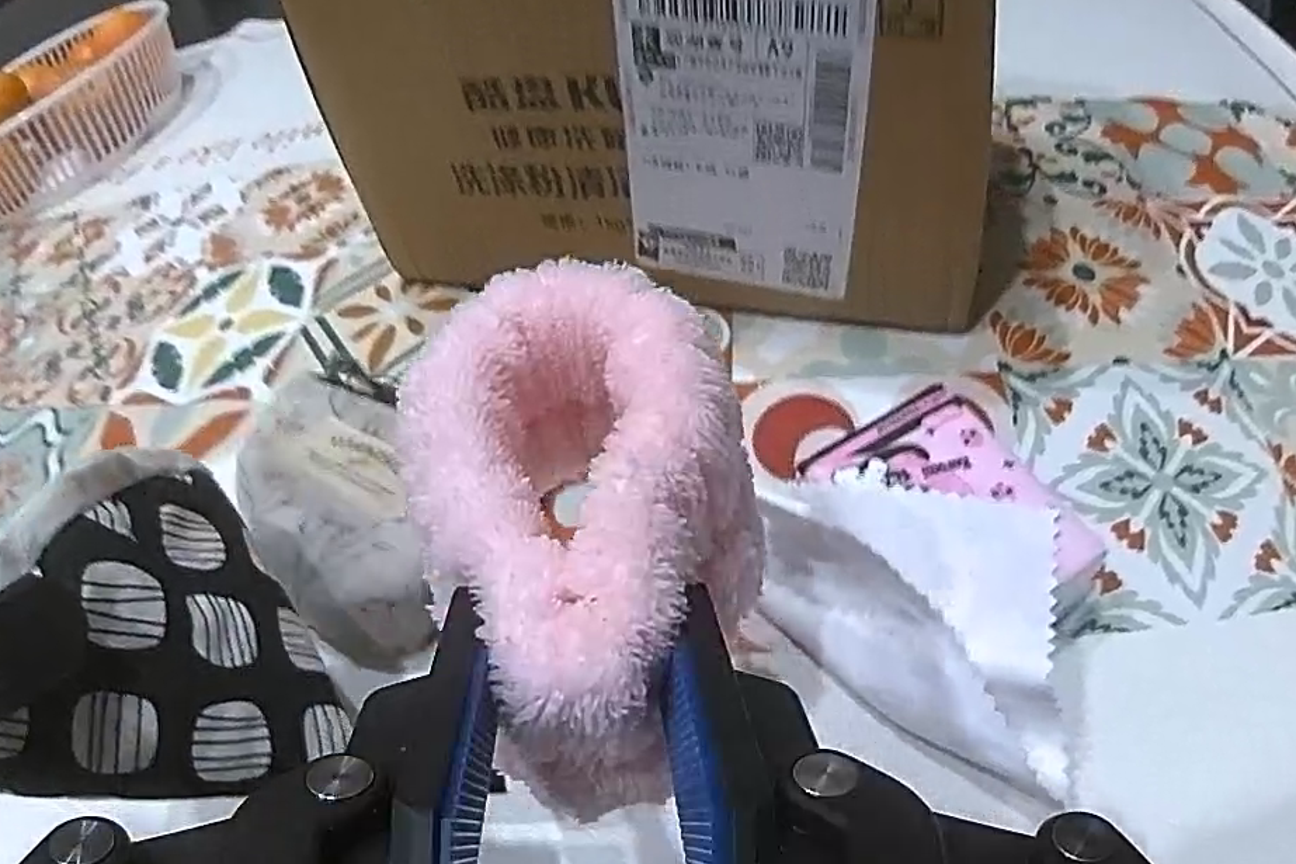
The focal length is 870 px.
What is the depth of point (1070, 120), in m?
0.355
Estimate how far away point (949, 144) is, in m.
0.224
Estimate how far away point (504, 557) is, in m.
0.109
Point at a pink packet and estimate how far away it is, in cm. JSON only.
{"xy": [933, 446], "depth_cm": 21.6}
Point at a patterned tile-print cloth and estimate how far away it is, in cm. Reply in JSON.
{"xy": [1213, 344], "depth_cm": 24.6}
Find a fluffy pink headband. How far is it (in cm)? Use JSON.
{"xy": [559, 375], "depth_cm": 14.2}
